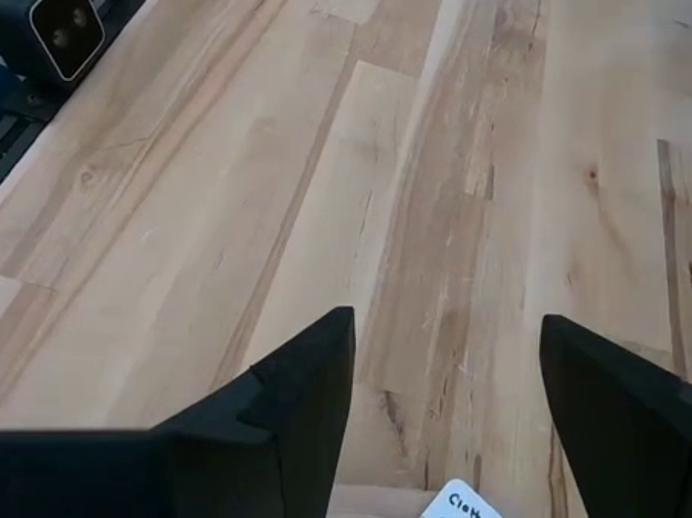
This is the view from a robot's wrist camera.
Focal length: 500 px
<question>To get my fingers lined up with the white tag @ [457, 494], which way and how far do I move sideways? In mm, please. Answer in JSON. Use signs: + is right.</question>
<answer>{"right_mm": 11}</answer>
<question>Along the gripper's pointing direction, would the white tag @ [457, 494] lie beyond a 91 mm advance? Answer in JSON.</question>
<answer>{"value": false}</answer>
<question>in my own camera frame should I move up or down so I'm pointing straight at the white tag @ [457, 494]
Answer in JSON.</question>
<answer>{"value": "down"}</answer>
